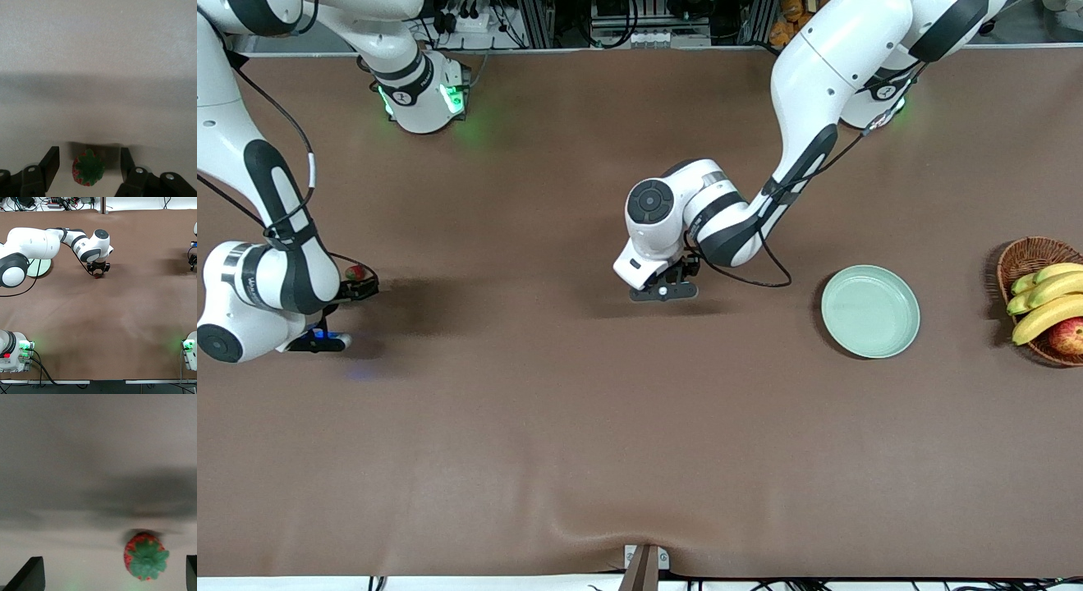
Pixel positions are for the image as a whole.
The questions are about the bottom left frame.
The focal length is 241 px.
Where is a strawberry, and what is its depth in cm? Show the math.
Pixel: (145, 555)
Edges: (129, 541), (161, 572)
Span in pixels = sqrt((161 - 129)^2 + (572 - 541)^2) = 45 px
Real span: about 3.0 cm
Distance from the camera = focal length * real span / span in pixels = 241 * 3.0 / 45 = 16.1 cm
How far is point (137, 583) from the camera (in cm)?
24.3
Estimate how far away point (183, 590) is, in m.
0.251
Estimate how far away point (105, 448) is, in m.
0.123
